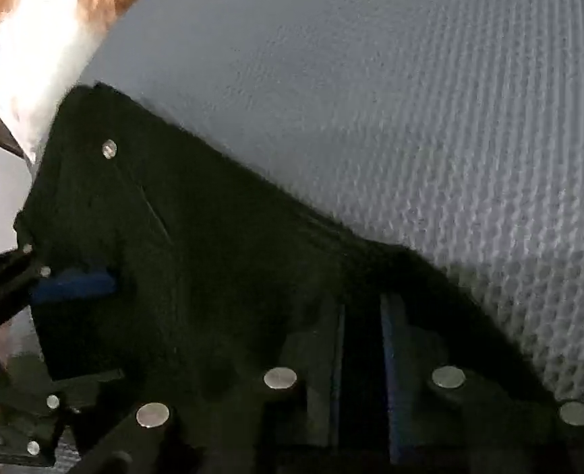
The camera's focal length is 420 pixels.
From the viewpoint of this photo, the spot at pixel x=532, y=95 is 142 millimetres away.
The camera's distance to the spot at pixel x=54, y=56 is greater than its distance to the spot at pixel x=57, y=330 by 185 millimetres.
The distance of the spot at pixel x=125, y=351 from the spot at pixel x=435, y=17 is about 244 millimetres.
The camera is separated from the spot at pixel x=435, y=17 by 178 millimetres.
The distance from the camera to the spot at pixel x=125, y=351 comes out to 210 millimetres.
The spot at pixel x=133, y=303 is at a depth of 214 millimetres.
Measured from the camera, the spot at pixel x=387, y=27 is 192 millimetres away.
